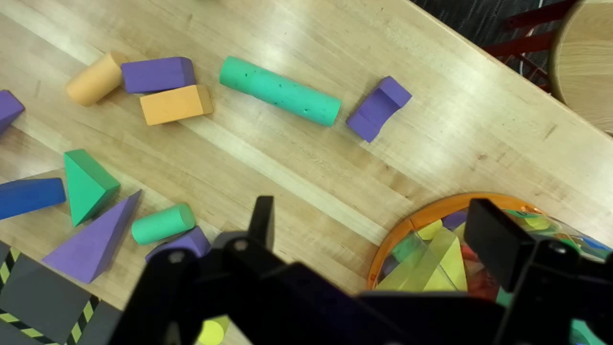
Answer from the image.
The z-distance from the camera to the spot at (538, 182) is 0.480 meters.
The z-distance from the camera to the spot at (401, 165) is 0.481 meters.
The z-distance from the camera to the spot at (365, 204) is 0.490 meters.
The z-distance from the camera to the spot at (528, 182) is 0.480 meters.
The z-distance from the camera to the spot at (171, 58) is 0.439 meters.
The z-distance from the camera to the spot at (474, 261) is 0.426 meters.
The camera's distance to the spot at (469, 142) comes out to 0.473 meters.
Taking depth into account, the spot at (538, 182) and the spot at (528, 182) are 0.012 meters apart.
